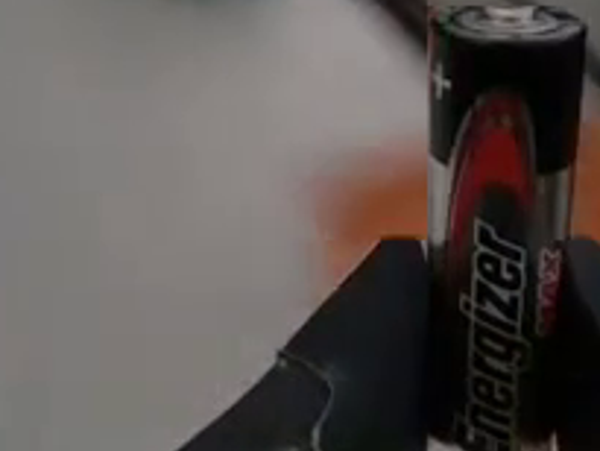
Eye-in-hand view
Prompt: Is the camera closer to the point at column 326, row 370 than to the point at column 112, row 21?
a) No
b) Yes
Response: b

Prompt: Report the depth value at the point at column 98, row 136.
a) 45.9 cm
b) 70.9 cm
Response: a

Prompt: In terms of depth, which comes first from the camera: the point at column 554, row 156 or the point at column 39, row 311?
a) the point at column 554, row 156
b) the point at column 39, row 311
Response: a

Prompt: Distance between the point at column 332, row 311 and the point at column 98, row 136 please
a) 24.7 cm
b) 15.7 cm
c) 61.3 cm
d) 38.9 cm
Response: d

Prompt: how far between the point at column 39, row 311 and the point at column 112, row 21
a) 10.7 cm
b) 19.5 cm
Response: b

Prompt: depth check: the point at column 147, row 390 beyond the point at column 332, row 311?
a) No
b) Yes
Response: b

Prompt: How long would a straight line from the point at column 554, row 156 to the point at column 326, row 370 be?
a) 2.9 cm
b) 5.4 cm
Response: a

